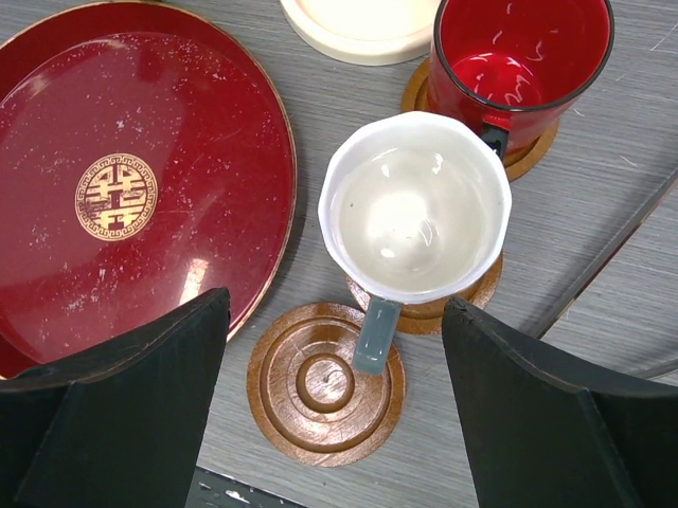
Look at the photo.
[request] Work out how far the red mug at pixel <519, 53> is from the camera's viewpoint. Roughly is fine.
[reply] 27 cm from the camera.
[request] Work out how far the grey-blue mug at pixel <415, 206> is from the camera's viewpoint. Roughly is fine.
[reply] 19 cm from the camera.
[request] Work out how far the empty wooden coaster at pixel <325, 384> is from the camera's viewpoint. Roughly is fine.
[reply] 28 cm from the camera.
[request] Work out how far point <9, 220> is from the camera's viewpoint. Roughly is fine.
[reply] 33 cm from the camera.
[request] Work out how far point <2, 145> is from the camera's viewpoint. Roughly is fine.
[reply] 34 cm from the camera.
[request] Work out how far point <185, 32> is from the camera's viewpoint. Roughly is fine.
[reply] 33 cm from the camera.
